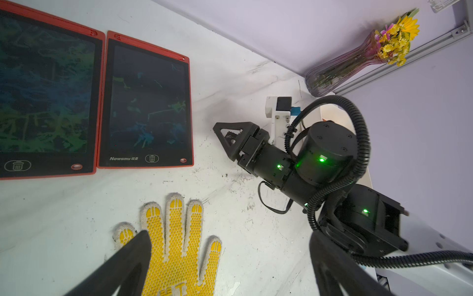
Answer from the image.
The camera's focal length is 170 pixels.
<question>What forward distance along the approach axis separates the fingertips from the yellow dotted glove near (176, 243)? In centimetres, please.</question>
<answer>Only counting the approach direction, the yellow dotted glove near (176, 243) is forward of the fingertip plane by 10.6 centimetres.</answer>
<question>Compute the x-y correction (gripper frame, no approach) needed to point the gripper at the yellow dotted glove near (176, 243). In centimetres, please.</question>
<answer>The in-plane displacement from the gripper axis to the yellow dotted glove near (176, 243) amounts to 9.0 centimetres to the left and 16.0 centimetres down.</answer>
